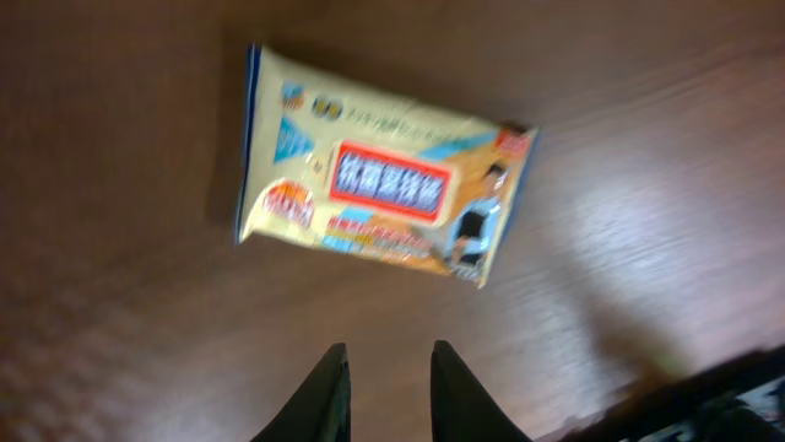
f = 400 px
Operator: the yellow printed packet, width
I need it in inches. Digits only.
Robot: 5.0
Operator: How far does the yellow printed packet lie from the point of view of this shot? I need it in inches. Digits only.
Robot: 11.7
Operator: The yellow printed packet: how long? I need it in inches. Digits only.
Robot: 8.4
